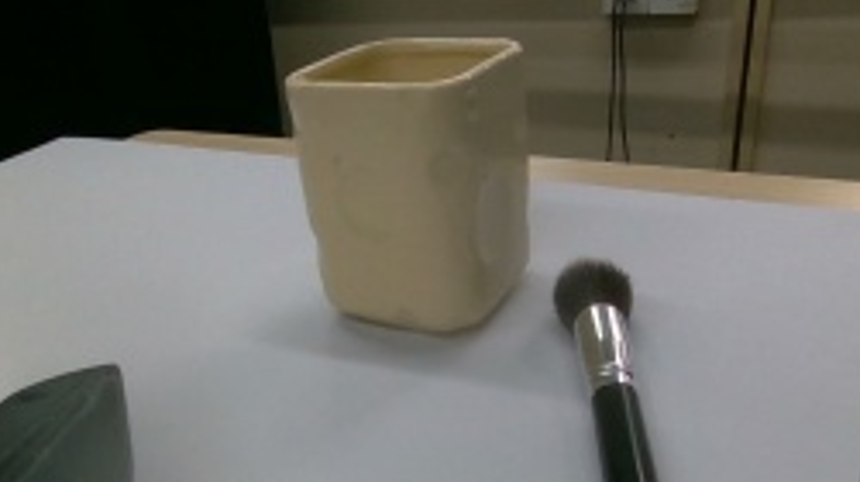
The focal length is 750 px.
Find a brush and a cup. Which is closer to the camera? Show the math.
Brush: pixel (589, 290), depth ≈ 30.5 cm
Cup: pixel (407, 115), depth ≈ 27.2 cm
Compare the depths: 27.2 < 30.5
Closer: cup
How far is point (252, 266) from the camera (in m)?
0.412
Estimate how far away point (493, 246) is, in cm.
31.4
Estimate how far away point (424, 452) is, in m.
0.264
